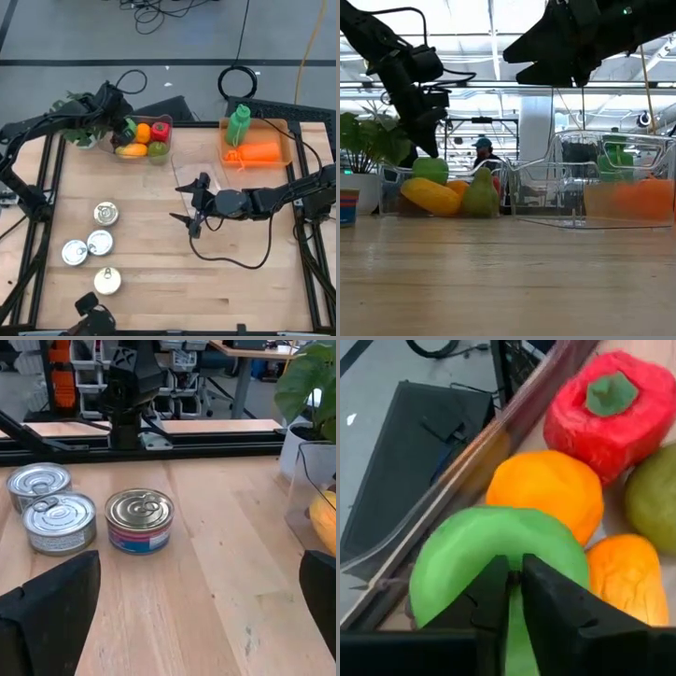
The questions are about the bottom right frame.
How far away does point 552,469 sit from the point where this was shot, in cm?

about 17.7 cm

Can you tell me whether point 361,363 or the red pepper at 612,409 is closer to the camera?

the red pepper at 612,409

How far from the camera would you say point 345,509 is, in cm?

about 115.6 cm

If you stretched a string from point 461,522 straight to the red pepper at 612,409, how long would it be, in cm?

about 11.0 cm

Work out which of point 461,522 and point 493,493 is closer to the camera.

point 461,522

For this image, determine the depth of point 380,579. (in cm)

about 21.2 cm

